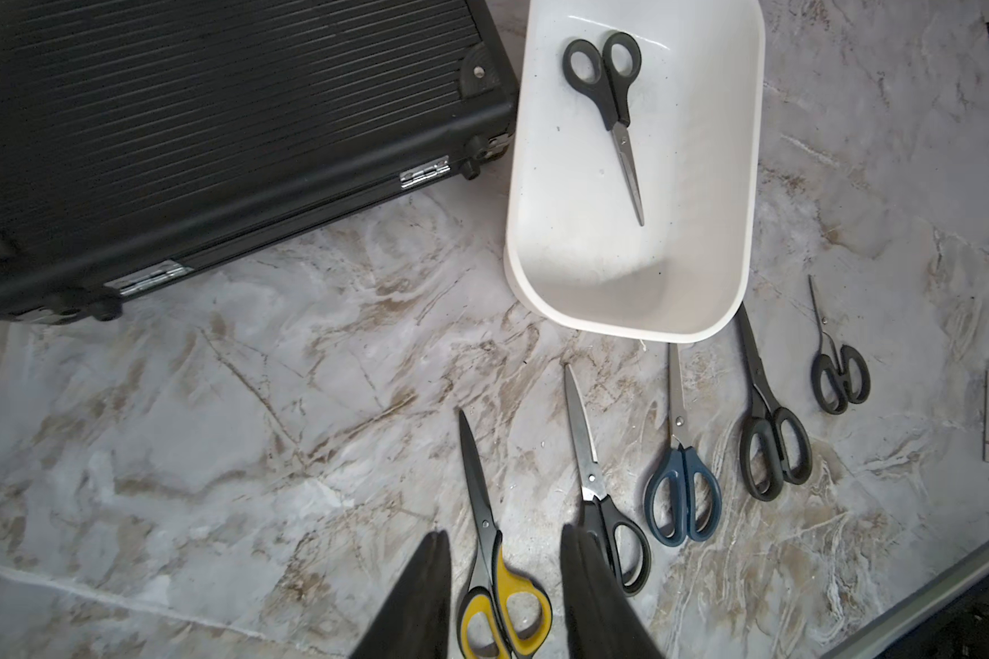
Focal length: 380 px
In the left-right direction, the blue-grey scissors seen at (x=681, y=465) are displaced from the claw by 134 millimetres right.
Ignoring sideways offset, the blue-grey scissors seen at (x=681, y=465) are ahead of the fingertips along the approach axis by 155 millimetres.
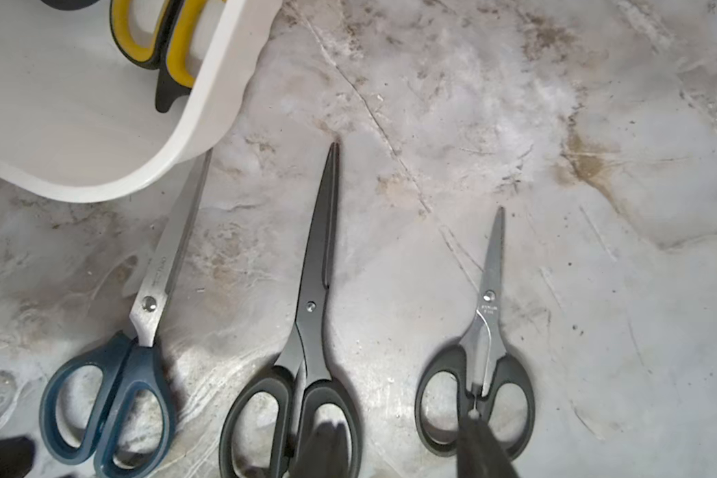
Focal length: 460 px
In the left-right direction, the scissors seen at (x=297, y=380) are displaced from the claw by 56 millimetres left.
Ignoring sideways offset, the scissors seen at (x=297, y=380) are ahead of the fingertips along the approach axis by 105 millimetres.
